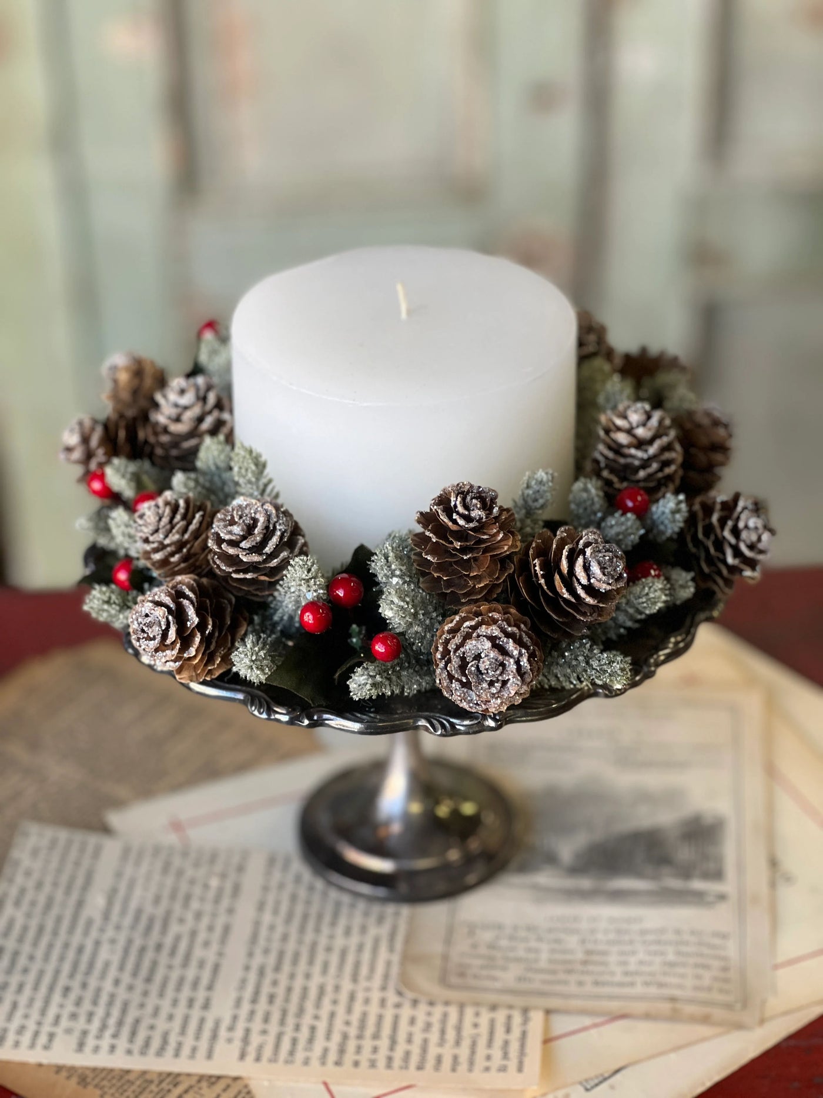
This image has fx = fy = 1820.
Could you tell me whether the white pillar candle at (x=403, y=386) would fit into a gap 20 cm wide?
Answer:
Yes.
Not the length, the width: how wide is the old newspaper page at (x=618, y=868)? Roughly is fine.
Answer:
Approximately 13 cm.
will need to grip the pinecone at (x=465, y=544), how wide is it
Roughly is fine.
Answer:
Approximately 3 cm.
